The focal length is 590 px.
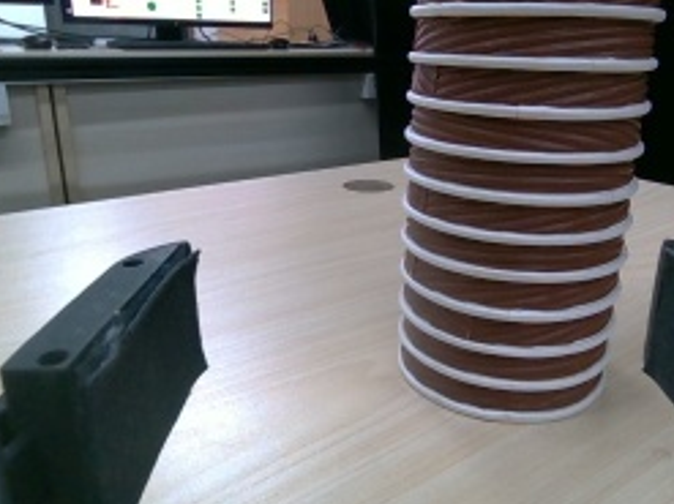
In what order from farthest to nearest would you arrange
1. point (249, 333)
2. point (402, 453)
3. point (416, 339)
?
point (249, 333) > point (416, 339) > point (402, 453)

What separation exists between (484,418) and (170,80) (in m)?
1.347

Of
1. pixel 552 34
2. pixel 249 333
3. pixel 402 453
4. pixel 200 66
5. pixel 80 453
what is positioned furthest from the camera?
pixel 200 66

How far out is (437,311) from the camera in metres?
0.221

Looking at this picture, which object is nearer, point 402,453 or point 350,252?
point 402,453

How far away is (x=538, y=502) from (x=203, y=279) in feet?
0.748

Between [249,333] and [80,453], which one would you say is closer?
[80,453]

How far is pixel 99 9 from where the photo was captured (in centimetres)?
158.0

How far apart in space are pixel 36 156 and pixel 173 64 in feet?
1.195

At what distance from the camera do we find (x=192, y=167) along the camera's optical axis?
1507mm

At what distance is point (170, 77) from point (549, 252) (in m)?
1.324

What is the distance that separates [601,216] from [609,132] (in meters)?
0.028

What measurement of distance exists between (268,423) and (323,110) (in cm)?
149.0

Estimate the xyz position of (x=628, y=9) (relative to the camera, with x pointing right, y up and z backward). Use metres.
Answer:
(0.088, 0.073, -0.171)

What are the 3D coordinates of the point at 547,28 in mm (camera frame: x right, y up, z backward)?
(64, 68, -174)

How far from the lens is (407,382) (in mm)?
244

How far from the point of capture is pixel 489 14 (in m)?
0.177

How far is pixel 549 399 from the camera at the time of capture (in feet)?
0.701

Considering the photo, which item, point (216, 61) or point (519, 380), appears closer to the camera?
point (519, 380)

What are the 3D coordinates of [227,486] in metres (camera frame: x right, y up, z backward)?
(-0.034, -0.074, -0.190)

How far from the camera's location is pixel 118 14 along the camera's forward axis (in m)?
1.606

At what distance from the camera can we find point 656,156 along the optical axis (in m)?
0.784

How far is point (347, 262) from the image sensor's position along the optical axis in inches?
14.68
